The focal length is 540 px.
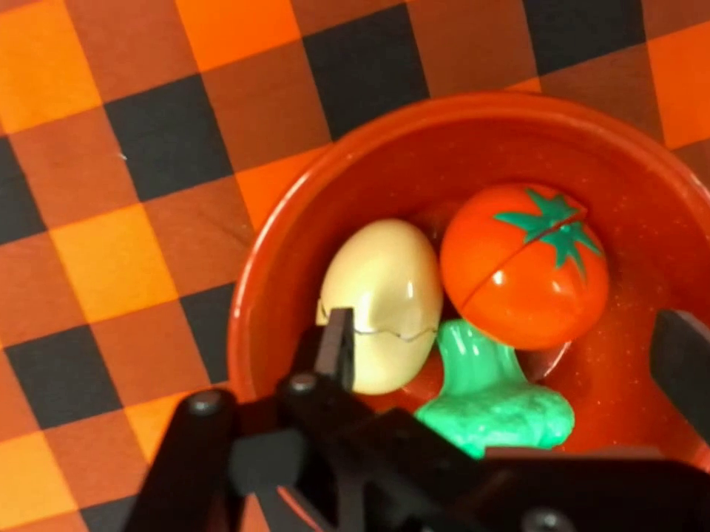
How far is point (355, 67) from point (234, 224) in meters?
0.079

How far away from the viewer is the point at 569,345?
0.219 meters

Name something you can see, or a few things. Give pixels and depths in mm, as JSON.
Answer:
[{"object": "orange bowl", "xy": [501, 111], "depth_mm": 156}, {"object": "red tomato", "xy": [520, 270], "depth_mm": 163}, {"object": "cream egg", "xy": [393, 280], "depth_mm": 184}, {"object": "green broccoli", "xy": [494, 411], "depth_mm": 179}]

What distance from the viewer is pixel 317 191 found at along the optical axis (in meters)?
0.169

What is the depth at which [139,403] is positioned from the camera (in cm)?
24.8

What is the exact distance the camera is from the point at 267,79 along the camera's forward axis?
8.41 inches

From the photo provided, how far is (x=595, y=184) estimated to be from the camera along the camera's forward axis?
0.580 feet

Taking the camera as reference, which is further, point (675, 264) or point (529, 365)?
point (529, 365)

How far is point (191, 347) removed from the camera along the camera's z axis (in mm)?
240

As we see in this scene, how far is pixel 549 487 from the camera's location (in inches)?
3.33

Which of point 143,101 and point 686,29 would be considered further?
point 143,101

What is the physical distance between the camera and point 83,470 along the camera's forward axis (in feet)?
0.849

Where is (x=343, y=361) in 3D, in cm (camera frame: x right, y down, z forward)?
(-0.3, 2.3, 13.1)

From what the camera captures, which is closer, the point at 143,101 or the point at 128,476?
the point at 143,101

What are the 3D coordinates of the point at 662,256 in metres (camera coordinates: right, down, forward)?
(0.105, -0.003, 0.177)

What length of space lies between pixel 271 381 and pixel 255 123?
0.100 m

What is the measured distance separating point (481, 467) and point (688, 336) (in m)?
0.085

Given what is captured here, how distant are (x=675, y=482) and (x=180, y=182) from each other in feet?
0.652
